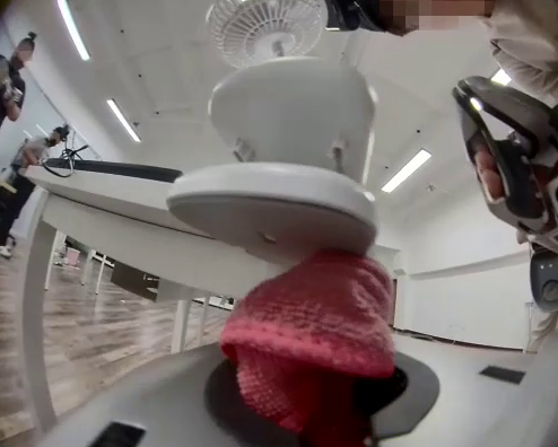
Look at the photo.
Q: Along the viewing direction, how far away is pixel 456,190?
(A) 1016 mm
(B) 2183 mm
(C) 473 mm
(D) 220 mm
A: (B)
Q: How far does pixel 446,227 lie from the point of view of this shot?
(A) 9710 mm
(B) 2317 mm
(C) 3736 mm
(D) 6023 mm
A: (B)
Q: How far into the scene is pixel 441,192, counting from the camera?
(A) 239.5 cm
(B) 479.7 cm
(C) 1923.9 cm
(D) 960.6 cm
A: (A)
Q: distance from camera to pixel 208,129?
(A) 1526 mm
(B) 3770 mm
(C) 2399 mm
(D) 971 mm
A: (B)
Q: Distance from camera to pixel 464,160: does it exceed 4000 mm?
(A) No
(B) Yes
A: (A)
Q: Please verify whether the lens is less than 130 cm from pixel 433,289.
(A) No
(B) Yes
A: (A)
